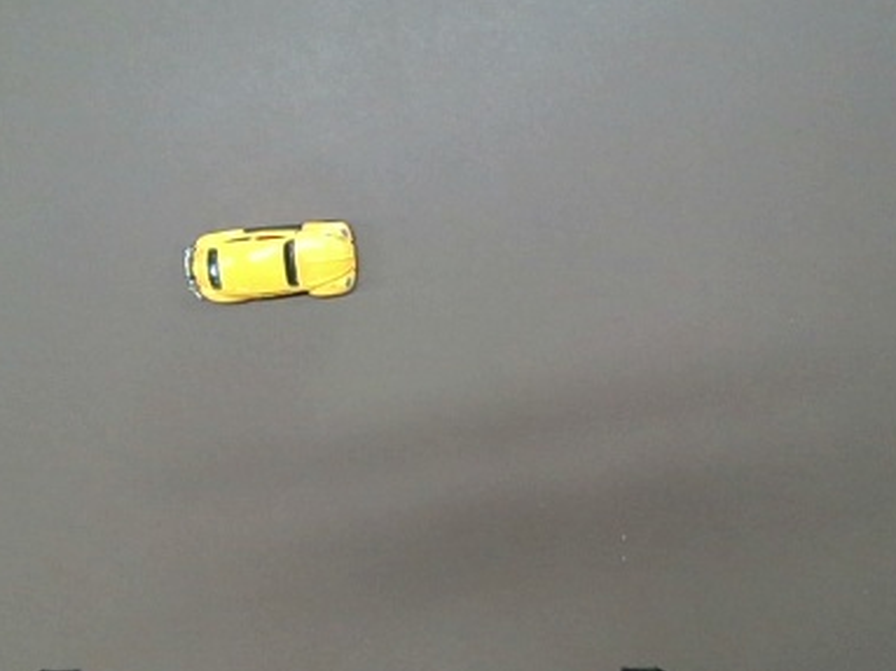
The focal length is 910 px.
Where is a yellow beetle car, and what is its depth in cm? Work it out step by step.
Location: (251, 263)
Opposite edges: (185, 268), (355, 257)
Span in pixels = √((355 - 185)² + (268 - 257)²) = 170 px
Physical span ≈ 10.9 cm
Distance = focal length · physical span / span in pixels = 910 · 10.9 / 170 = 58.3 cm
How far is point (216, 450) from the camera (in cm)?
62.5
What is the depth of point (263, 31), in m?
0.57
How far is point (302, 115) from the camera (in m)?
0.58
